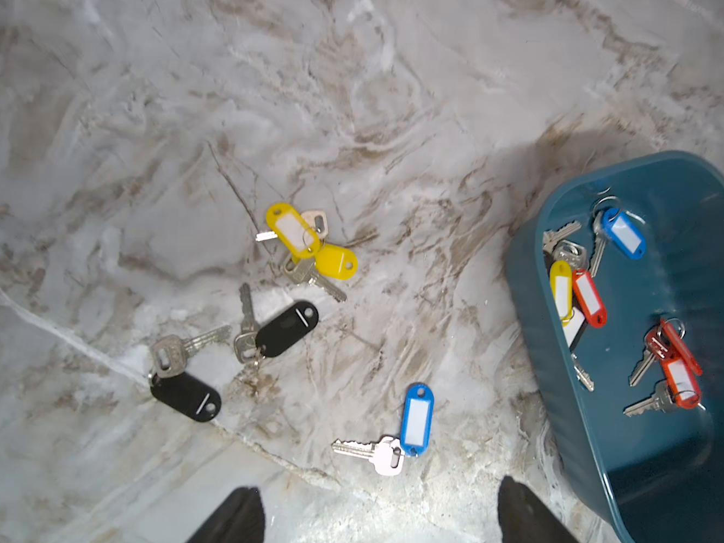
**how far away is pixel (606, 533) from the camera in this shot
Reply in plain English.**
Around 26.7 centimeters.

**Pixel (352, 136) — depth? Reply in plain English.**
29.5 centimeters, roughly.

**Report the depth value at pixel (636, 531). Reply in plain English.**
Roughly 23.5 centimeters.

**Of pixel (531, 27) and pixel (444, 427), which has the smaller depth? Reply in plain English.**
Pixel (444, 427) is nearer.

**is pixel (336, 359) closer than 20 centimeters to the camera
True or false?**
false

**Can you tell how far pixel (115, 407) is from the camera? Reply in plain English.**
25.0 centimeters, roughly.

